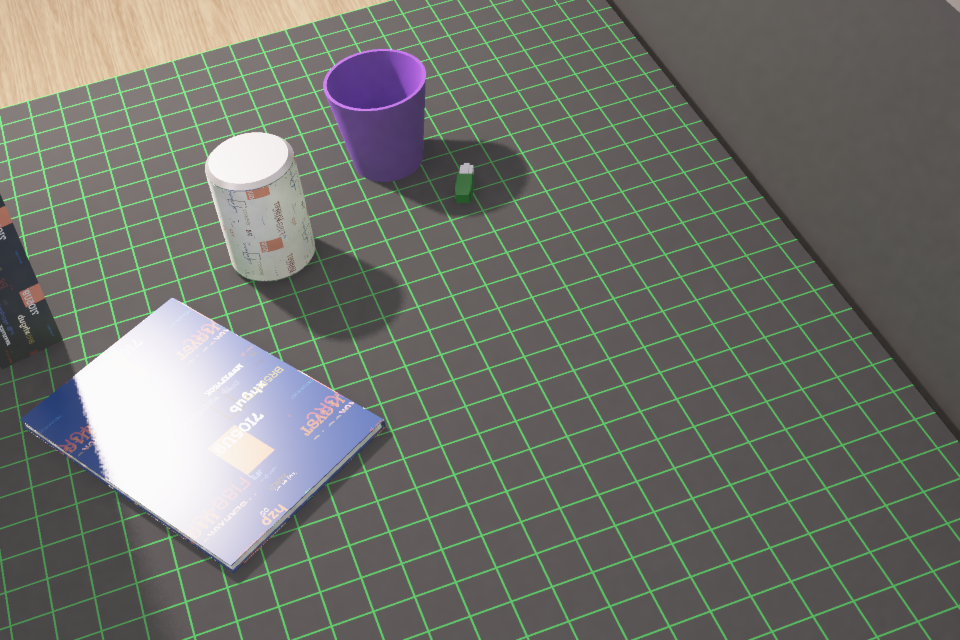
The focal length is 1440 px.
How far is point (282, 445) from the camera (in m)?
1.096
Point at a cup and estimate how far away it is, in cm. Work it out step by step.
Position in the image: (382, 130)
Edges: (374, 50), (374, 180)
Size in pixels = 180 - 50 = 130 px
Real size ~ 11.8 cm
Depth = focal length * real size / size in pixels = 1440 * 11.8 / 130 = 130.7 cm
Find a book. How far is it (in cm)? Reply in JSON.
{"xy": [204, 431], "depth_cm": 111.4}
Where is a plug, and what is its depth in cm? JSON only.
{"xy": [464, 184], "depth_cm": 128.9}
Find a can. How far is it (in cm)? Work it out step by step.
Position in the image: (261, 206)
Edges: (242, 134), (278, 279)
Size in pixels = sqrt((278 - 242)**2 + (279 - 134)**2) = 149 px
Real size ~ 12.5 cm
Depth = focal length * real size / size in pixels = 1440 * 12.5 / 149 = 120.8 cm
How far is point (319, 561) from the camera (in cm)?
102.9
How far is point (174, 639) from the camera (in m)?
0.995
